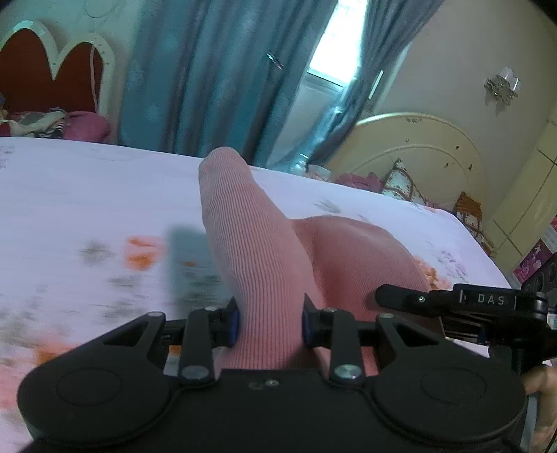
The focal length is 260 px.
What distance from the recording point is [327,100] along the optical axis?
1.231 meters

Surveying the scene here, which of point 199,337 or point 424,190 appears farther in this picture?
point 424,190

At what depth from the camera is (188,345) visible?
7.4 cm

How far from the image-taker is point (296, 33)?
89.0 centimetres

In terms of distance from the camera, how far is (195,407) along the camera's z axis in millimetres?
47

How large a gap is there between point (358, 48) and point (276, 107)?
20.73 inches

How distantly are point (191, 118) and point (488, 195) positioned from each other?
2371 millimetres

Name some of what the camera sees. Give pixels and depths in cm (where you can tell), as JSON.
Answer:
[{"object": "small pink ribbed garment", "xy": [254, 240]}, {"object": "cream headboard", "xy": [418, 146], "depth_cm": 137.3}, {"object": "floral bed sheet", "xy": [87, 195], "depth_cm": 33.3}, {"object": "red headboard", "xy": [45, 73]}]

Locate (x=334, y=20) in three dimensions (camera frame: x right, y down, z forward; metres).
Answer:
(0.293, -1.033, 0.896)

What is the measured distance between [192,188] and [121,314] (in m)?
0.265

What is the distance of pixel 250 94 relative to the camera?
1088 millimetres

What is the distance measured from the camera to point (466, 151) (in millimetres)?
1402

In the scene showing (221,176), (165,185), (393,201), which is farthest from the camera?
(393,201)

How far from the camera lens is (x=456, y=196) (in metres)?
1.654

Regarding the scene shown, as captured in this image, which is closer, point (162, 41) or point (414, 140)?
point (162, 41)

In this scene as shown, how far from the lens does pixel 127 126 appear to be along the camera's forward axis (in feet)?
3.524

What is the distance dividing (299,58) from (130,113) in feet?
2.775

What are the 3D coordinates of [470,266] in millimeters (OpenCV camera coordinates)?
(590, 90, 608)
